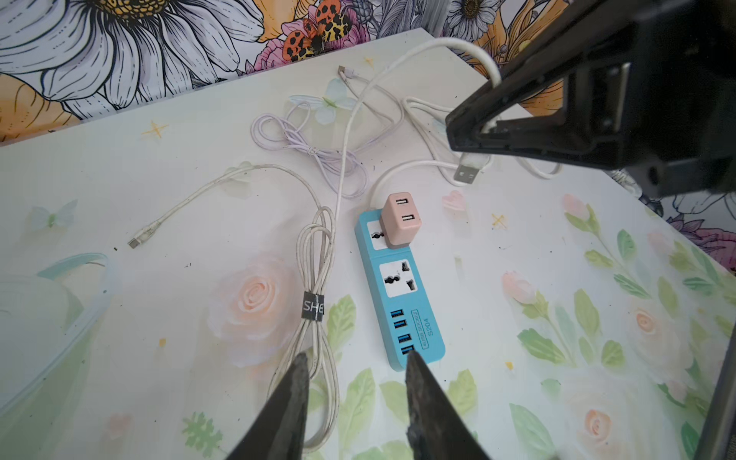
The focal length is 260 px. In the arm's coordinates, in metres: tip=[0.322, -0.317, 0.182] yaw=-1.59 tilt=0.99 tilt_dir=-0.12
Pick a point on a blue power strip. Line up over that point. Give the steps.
Blue power strip: at (410, 331)
Where the gripper would land: (334, 375)
Error right in the image ~ 0.070 m
Error up in the image ~ 0.034 m
Image right, in the arm's axes = (cos(yaw), sin(yaw)) = (cos(-1.59), sin(-1.59)) = (-0.019, -1.000)
Image up, in the arm's axes = (-sin(yaw), cos(yaw)) = (1.000, -0.019)
Move = error right * image right + error up * image up = 0.070 * (-0.019, -1.000) + 0.034 * (1.000, -0.019) = (0.033, -0.071) m
Goal = tip + move = (0.322, -0.317) + (0.033, -0.071) = (0.355, -0.388) m
Distance to move = sqrt(0.033**2 + (-0.071)**2) = 0.078 m
Already lined up (within 0.02 m)? 0.078 >= 0.02, so no
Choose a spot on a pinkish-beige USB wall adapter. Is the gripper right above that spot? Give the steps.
Pinkish-beige USB wall adapter: at (400, 214)
Where the gripper would land: (334, 375)
Error right in the image ~ 0.055 m
Error up in the image ~ 0.131 m
Image right, in the arm's axes = (cos(yaw), sin(yaw)) = (cos(-1.59), sin(-1.59)) = (-0.019, -1.000)
Image up, in the arm's axes = (-sin(yaw), cos(yaw)) = (1.000, -0.019)
Move = error right * image right + error up * image up = 0.055 * (-0.019, -1.000) + 0.131 * (1.000, -0.019) = (0.130, -0.057) m
Goal = tip + move = (0.322, -0.317) + (0.130, -0.057) = (0.452, -0.374) m
Distance to move = sqrt(0.130**2 + (-0.057)**2) = 0.142 m
Lined up (within 0.02 m)? 0.142 >= 0.02, so no
